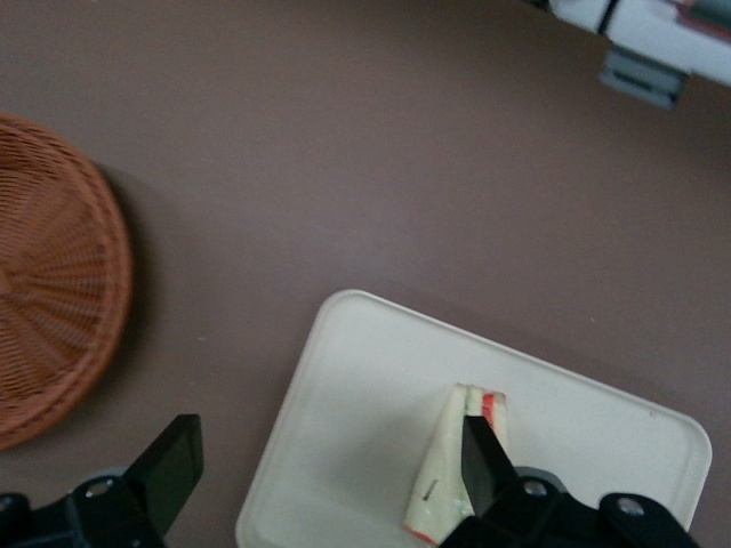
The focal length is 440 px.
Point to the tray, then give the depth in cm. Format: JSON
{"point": [366, 378], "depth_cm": 40}

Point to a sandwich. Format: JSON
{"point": [448, 468]}

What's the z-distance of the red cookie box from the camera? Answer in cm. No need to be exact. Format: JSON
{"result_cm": null}

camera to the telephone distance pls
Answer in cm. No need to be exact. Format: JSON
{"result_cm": null}

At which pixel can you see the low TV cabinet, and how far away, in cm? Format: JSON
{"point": null, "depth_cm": null}

